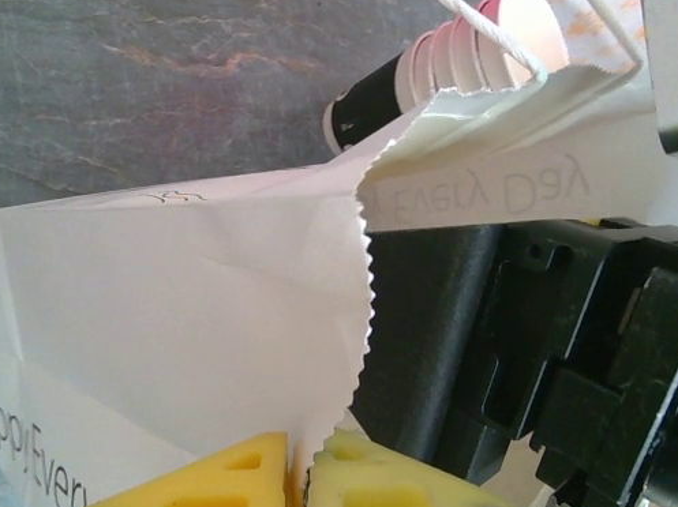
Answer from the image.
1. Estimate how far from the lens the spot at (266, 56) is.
428 millimeters
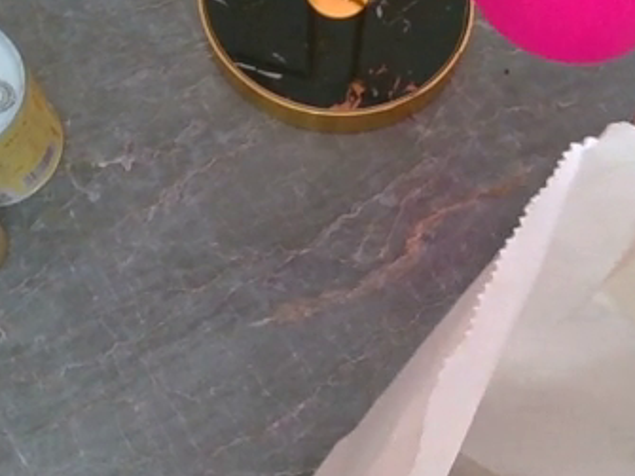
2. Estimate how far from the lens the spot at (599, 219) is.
150 millimeters
